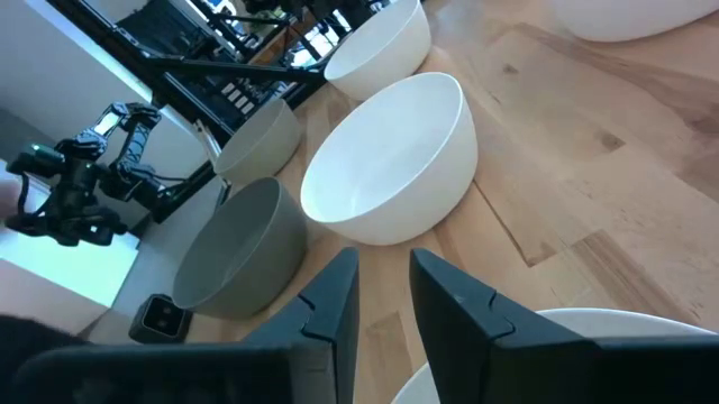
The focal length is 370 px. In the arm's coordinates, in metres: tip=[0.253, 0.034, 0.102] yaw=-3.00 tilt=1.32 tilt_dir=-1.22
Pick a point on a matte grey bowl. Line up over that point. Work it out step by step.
Matte grey bowl: pixel (236, 291)
Spot straight below the gripper: (538, 397)
Gap right in the picture ≈ -0.200 m
Gap up in the picture ≈ 0.121 m
Picture right, in the arm's axes = (cos(yaw), sin(yaw)) = (cos(-3.00), sin(-3.00)) = (-0.990, -0.141)
Picture up, in the arm's axes = (-sin(yaw), cos(yaw)) = (0.141, -0.990)
Move = gap right × picture right + gap up × picture up = -0.200 × (-0.990, -0.141) + 0.121 × (0.141, -0.990) = (0.215, -0.092) m
Goal = tip + move = (0.253, 0.034) + (0.215, -0.092) = (0.468, -0.058) m
Distance to move = √(0.215² + (-0.092)²) = 0.234 m
Lined up before moving (within 0.02 m)? 0.234 ≥ 0.02, so no
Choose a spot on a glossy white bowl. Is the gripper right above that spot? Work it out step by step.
Glossy white bowl: pixel (600, 20)
Spot straight below the gripper: (538, 397)
Gap right in the picture ≈ 0.139 m
Gap up in the picture ≈ 0.208 m
Picture right, in the arm's axes = (cos(yaw), sin(yaw)) = (cos(-3.00), sin(-3.00)) = (-0.990, -0.141)
Picture up, in the arm's axes = (-sin(yaw), cos(yaw)) = (0.141, -0.990)
Move = gap right × picture right + gap up × picture up = 0.139 × (-0.990, -0.141) + 0.208 × (0.141, -0.990) = (-0.108, -0.226) m
Goal = tip + move = (0.253, 0.034) + (-0.108, -0.226) = (0.145, -0.192) m
Distance to move = √((-0.108)² + (-0.226)²) = 0.250 m
Lined up (within 0.02 m)? 0.250 ≥ 0.02, so no
